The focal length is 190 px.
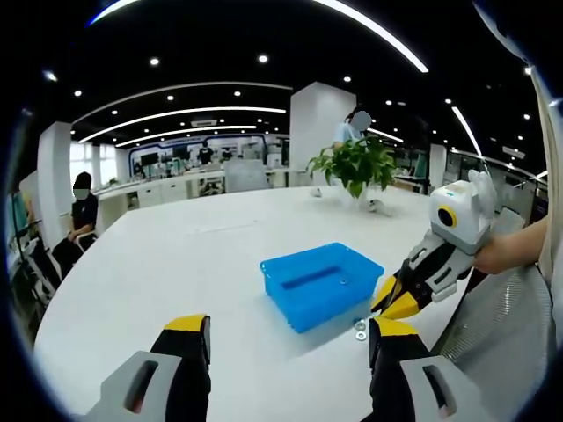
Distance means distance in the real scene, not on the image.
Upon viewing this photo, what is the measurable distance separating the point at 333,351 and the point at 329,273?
0.169m

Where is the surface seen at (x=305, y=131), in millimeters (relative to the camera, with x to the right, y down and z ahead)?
(277, -1885, 3225)

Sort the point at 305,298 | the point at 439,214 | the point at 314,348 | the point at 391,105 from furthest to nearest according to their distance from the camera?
the point at 391,105 → the point at 305,298 → the point at 314,348 → the point at 439,214

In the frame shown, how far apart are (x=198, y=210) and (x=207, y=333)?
0.784 metres

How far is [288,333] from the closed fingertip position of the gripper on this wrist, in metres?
0.135

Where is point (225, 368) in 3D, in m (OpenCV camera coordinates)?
(-0.077, 0.164, 0.161)

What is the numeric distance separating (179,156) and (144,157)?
118.1cm

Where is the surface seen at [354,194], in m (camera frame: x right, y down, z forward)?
(0.266, -0.143, 0.736)

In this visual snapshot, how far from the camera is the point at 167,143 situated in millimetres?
4195

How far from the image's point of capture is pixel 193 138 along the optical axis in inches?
175.16

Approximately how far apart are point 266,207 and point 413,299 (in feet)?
2.291

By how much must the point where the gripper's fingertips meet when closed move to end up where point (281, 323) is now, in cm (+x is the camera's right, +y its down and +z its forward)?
(-1.7, 7.6, 12.2)

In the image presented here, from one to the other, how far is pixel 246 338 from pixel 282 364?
0.061m

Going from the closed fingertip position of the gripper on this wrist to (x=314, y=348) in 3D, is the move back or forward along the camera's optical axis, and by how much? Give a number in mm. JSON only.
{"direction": "forward", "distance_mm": 83}

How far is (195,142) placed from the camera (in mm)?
4518

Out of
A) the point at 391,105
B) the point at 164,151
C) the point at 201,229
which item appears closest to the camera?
the point at 201,229

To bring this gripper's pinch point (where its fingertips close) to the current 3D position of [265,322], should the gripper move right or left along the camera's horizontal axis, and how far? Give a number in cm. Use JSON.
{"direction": "left", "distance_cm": 4.1}

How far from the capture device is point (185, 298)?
26.6 centimetres

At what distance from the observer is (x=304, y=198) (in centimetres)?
99.0

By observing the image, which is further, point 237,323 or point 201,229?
point 201,229

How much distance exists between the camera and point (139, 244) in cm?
42.9

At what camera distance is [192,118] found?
4190 millimetres

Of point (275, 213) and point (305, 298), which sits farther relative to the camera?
point (275, 213)

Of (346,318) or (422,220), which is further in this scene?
(422,220)

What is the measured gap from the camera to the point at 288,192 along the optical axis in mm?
1128

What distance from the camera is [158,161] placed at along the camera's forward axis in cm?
420.1

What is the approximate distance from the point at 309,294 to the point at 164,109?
5.323 meters
